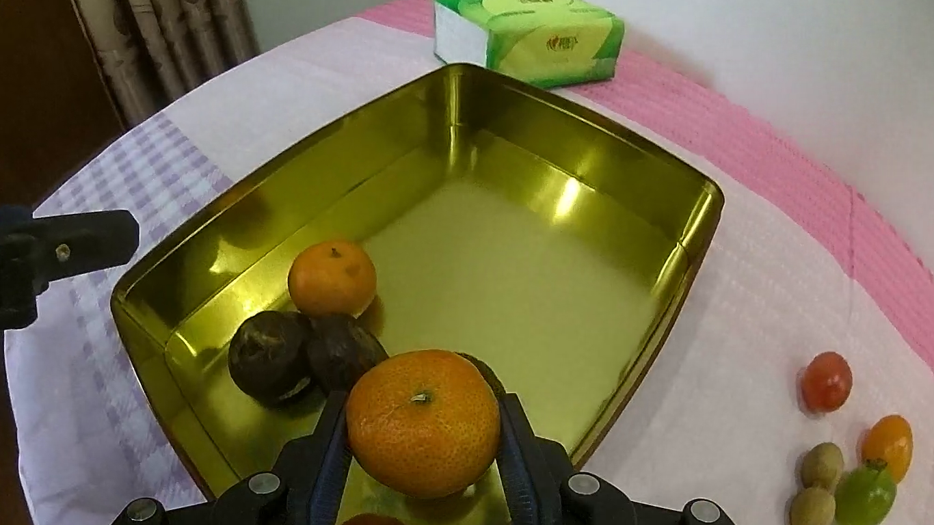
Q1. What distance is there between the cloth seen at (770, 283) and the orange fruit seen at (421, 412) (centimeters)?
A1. 22.8

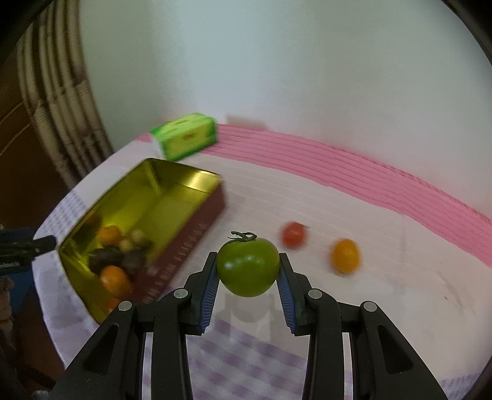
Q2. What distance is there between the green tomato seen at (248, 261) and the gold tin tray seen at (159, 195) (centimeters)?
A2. 25.9

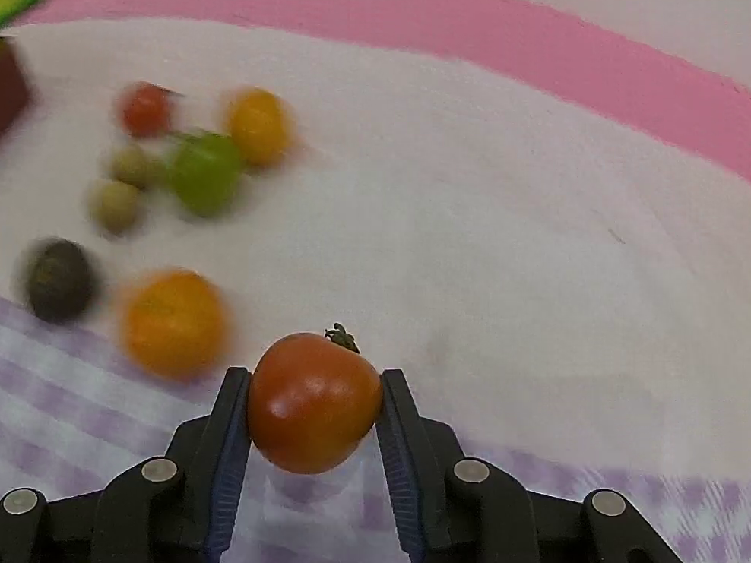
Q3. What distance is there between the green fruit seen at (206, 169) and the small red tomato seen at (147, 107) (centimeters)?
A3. 6.7

